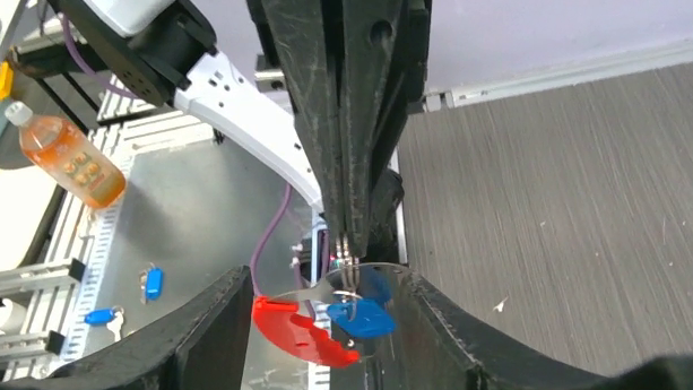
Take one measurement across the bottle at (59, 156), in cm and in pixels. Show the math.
Actual span: about 7.6 cm
Endpoints: (47, 172), (81, 132)
Apparent span = sqrt((81 - 47)^2 + (172 - 132)^2) = 52 px
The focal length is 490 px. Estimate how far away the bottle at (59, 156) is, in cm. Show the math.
Depth = focal length * actual span / apparent span = 490 * 7.6 / 52 = 71.6 cm
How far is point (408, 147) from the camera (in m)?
0.716
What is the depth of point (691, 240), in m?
0.540
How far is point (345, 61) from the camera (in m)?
0.169
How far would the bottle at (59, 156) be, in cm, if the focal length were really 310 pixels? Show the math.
Depth = focal length * actual span / apparent span = 310 * 7.6 / 52 = 45.3 cm
